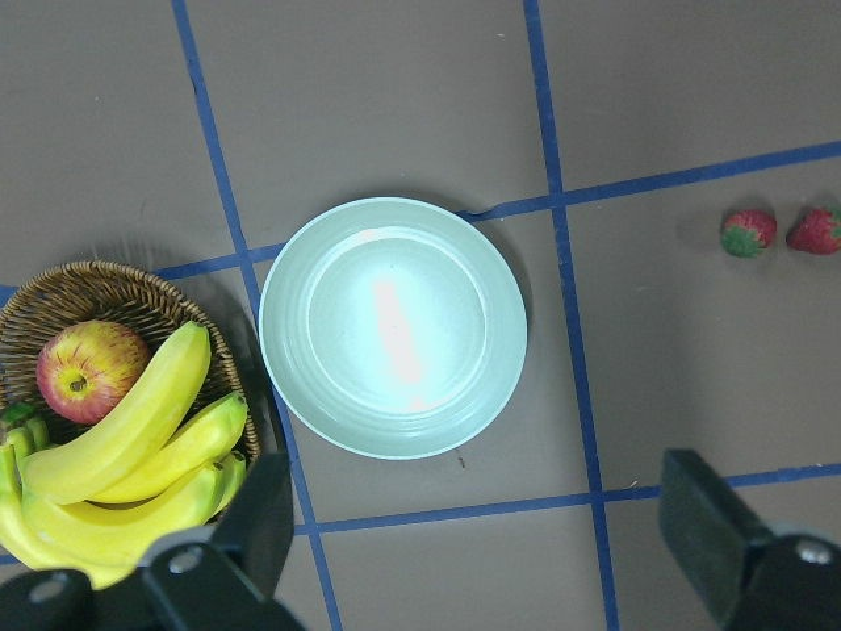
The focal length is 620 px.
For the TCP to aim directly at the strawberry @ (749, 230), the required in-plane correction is 0.189 metres right and 0.041 metres up.
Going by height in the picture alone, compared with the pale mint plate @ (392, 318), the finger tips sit lower.
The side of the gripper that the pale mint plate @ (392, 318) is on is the left.
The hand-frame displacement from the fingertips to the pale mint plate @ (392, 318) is 0.047 metres left, 0.028 metres down and 0.301 metres forward.
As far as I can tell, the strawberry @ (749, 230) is 0.398 metres from the camera.
